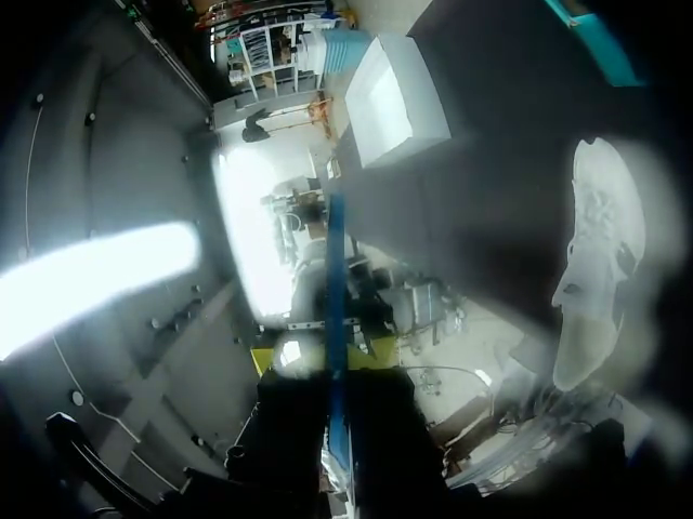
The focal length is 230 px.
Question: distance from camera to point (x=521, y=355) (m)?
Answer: 0.78 meters

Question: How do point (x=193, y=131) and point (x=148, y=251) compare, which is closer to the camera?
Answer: Point (x=148, y=251)

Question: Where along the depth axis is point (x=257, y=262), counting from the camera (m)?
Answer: 4.48 meters

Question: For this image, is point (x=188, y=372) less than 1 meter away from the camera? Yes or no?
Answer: No

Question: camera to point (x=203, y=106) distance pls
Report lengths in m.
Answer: 3.53 meters

